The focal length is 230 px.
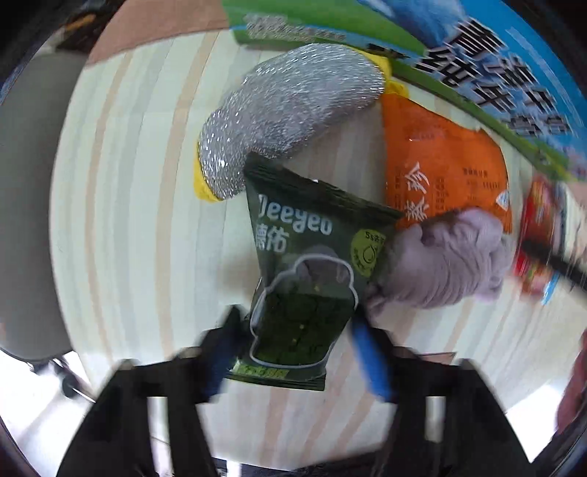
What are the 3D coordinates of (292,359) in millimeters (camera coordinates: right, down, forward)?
(-1, 47, 87)

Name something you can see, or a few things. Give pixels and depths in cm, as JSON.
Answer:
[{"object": "dark green wipes packet", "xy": [304, 264], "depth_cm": 7.7}, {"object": "orange packet", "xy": [440, 165], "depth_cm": 8.9}, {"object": "silver-and-yellow scouring sponge", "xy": [290, 110], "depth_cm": 7.5}, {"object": "crumpled lilac cloth", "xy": [444, 261], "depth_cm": 9.0}]

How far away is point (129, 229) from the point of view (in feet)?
0.33

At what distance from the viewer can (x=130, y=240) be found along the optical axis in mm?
101

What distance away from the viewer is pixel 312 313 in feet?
0.27

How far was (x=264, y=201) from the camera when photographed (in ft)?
0.23

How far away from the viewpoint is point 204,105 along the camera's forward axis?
3.49 inches

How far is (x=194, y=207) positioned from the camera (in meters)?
0.10

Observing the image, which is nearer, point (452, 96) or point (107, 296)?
point (452, 96)

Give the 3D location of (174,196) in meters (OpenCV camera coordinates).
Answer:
(-0.059, -0.026, 0.098)

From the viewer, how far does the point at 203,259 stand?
0.341ft

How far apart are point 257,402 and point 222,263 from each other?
0.11m

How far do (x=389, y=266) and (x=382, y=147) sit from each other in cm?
5.7

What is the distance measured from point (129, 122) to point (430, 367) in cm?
18.8

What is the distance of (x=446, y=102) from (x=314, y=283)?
0.392 ft

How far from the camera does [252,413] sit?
13.7 cm
